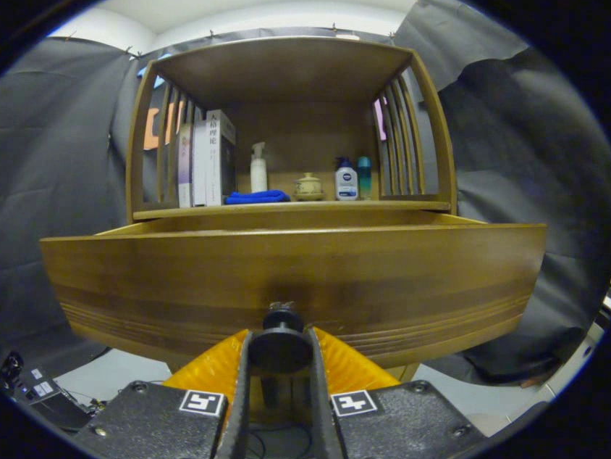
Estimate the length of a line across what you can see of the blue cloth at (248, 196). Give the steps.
Actual size ≈ 14.3 cm
Edges: (226, 198), (287, 195)
Size in pixels = √((287 - 226)² + (198 - 195)²) = 61 px
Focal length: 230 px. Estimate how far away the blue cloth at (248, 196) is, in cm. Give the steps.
Depth = focal length × actual size / size in pixels = 230 × 14.3 / 61 = 53.9 cm
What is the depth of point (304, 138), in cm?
63.4
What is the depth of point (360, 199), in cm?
63.7
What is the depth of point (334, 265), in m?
0.137
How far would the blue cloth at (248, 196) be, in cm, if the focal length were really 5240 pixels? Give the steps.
Depth = focal length × actual size / size in pixels = 5240 × 14.3 / 61 = 1228.4 cm
